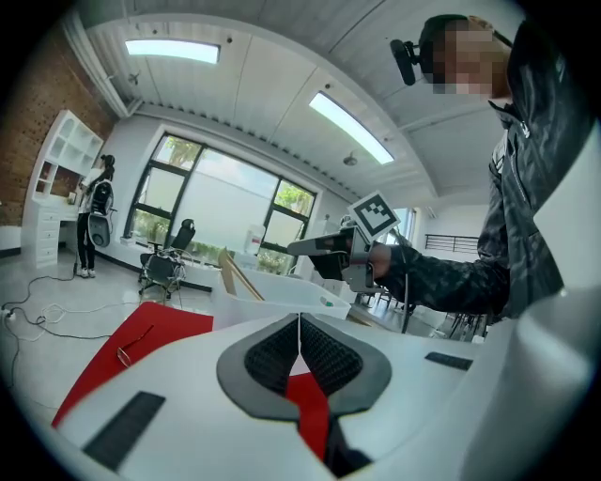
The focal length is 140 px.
distance camera to point (365, 156) - 205 cm.
point (171, 186) depth value - 206 cm.
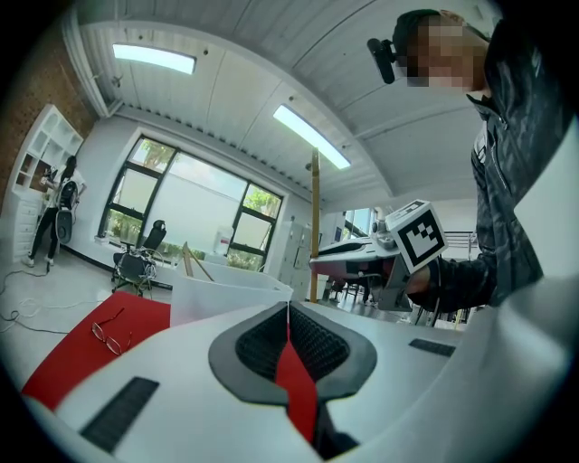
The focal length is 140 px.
distance camera to point (213, 185) - 264 cm.
point (245, 153) depth value - 258 cm.
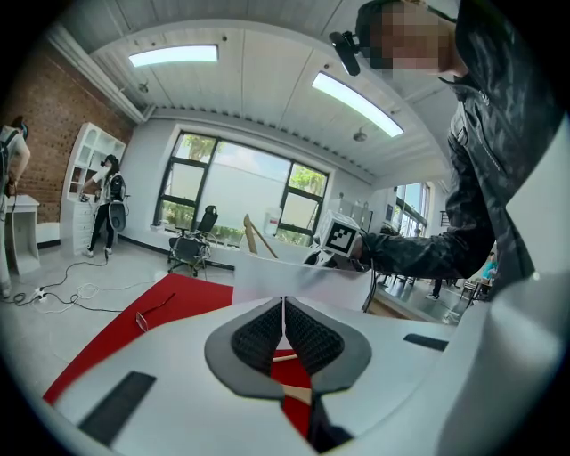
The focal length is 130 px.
distance camera to point (372, 160) - 247 cm.
point (203, 298) depth value - 39 cm.
